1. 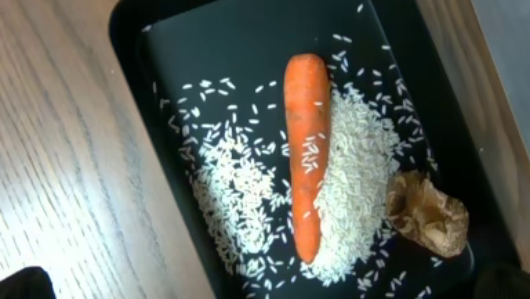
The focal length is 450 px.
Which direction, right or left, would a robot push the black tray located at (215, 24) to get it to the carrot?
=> right
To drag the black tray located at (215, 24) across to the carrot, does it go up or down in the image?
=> down
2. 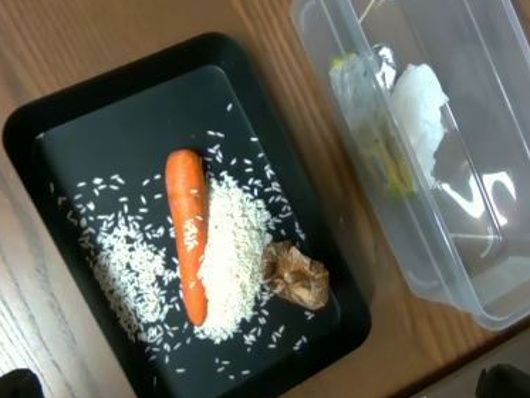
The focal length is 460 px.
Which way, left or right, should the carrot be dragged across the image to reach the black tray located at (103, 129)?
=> left
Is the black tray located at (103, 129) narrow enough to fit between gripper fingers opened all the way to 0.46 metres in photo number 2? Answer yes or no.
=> yes
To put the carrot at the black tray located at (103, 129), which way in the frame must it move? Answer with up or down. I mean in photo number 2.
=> up
